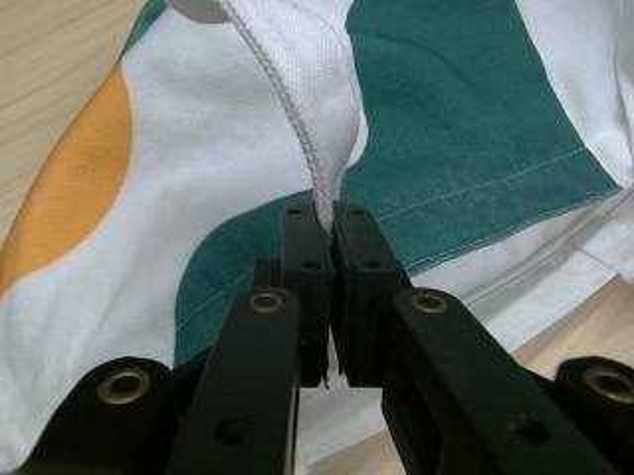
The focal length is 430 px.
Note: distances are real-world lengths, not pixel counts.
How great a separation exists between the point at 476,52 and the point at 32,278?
0.782 feet

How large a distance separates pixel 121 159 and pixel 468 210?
0.165m

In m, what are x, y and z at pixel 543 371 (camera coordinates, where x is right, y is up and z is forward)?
(0.110, -0.065, 0.214)

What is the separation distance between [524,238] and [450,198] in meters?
0.041

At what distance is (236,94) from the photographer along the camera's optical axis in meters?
0.208

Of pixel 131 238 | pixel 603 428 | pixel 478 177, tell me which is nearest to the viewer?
pixel 603 428

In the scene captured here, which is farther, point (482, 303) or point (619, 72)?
point (619, 72)

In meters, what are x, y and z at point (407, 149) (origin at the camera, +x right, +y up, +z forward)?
(0.044, 0.043, 0.212)

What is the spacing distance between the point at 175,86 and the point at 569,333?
0.229m

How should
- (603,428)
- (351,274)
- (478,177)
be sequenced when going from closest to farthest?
(603,428)
(351,274)
(478,177)

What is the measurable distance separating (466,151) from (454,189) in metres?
0.022

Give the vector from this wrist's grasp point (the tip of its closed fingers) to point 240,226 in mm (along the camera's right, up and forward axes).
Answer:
(-40, 7, 94)

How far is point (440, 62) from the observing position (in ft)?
0.723

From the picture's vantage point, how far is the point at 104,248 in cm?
18.8

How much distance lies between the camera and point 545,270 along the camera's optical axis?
210 millimetres

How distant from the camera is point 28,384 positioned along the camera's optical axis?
0.557 ft

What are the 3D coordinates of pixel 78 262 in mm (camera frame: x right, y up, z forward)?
(-105, -11, 183)

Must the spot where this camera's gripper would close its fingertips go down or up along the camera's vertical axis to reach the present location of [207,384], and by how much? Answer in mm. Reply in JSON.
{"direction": "down", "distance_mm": 18}

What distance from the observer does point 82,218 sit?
18.7cm

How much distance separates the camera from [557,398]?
6.3cm

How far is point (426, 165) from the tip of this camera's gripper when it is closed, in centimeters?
11.7

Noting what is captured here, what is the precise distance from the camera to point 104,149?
0.635ft

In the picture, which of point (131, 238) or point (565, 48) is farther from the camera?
point (565, 48)

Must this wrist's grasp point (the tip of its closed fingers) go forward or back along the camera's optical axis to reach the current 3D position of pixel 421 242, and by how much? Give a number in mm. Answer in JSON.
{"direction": "forward", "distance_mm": 86}

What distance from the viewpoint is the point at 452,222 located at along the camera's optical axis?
20.4cm

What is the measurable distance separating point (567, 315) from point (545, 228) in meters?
0.048

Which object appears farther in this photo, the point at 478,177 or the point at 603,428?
the point at 478,177
